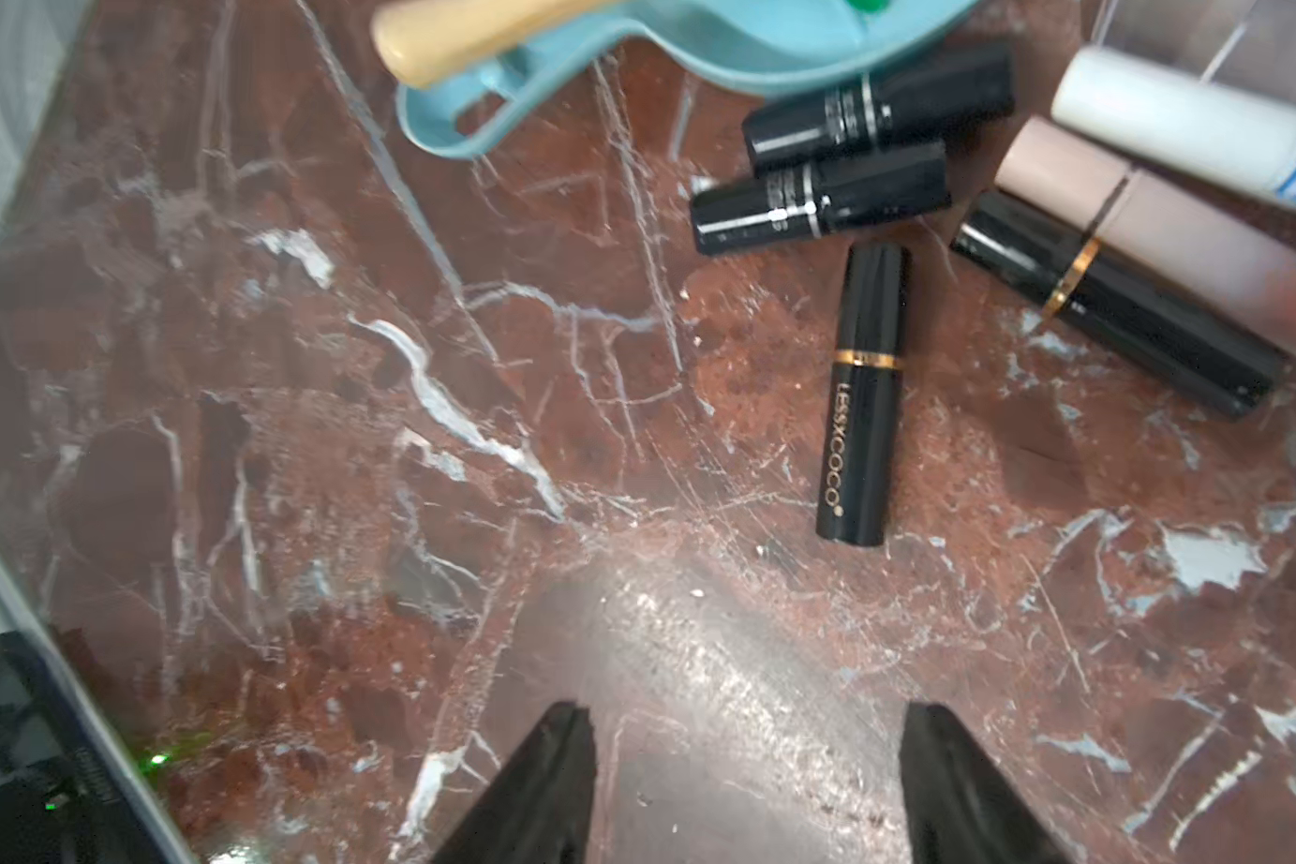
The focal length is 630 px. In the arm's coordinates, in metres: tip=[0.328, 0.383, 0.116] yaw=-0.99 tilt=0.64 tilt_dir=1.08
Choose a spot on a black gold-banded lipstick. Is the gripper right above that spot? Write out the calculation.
Black gold-banded lipstick: pixel (873, 299)
Spot straight below the gripper: (861, 581)
Error right in the image ≈ 0.008 m
Error up in the image ≈ 0.075 m
Image right, in the arm's axes = (cos(yaw), sin(yaw)) = (cos(-0.99), sin(-0.99)) = (0.549, -0.836)
Image up, in the arm's axes = (-sin(yaw), cos(yaw)) = (0.836, 0.549)
Move = error right * image right + error up * image up = 0.008 * (0.549, -0.836) + 0.075 * (0.836, 0.549) = (0.067, 0.034) m
New position = tip + move = (0.328, 0.383) + (0.067, 0.034) = (0.395, 0.417) m
Length of the move = sqrt(0.067^2 + 0.034^2) = 0.075 m
Lined up (within 0.02 m)? 0.075 >= 0.02, so no
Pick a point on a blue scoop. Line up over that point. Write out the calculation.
Blue scoop: pixel (755, 25)
Spot straight below the gripper: (861, 581)
Error right in the image ≈ -0.030 m
Error up in the image ≈ 0.163 m
Image right, in the arm's axes = (cos(yaw), sin(yaw)) = (cos(-0.99), sin(-0.99)) = (0.549, -0.836)
Image up, in the arm's axes = (-sin(yaw), cos(yaw)) = (0.836, 0.549)
Move = error right * image right + error up * image up = -0.030 * (0.549, -0.836) + 0.163 * (0.836, 0.549) = (0.120, 0.115) m
New position = tip + move = (0.328, 0.383) + (0.120, 0.115) = (0.448, 0.498) m
Length of the move = sqrt(0.120^2 + 0.115^2) = 0.166 m
Already lined up (within 0.02 m)? 0.166 >= 0.02, so no
